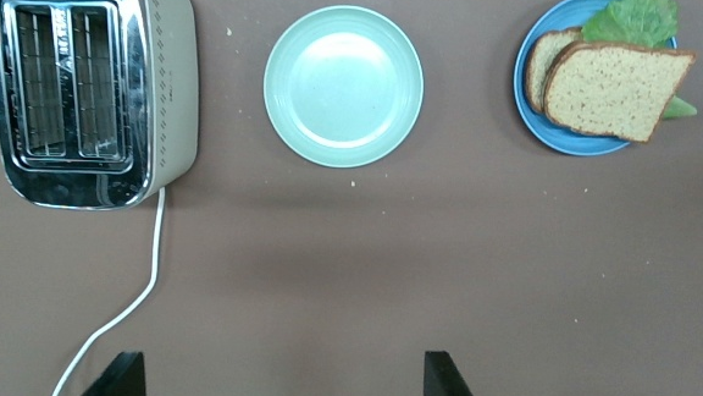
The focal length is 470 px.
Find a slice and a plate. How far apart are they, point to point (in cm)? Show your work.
Slice: pixel (607, 88), depth ≈ 55.3 cm
Plate: pixel (343, 78), depth ≈ 60.4 cm
Difference across the image ≈ 30.9 cm
Depth difference = 60.4 − 55.3 = 5.1 cm
Distance = √(difference across the image² + depth difference²) = √(30.9² + 5.1²) = 31.3 cm
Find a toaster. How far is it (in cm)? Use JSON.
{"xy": [90, 36], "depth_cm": 46.2}
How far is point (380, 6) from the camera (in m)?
0.59
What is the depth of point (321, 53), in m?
0.60
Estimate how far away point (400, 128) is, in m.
0.61
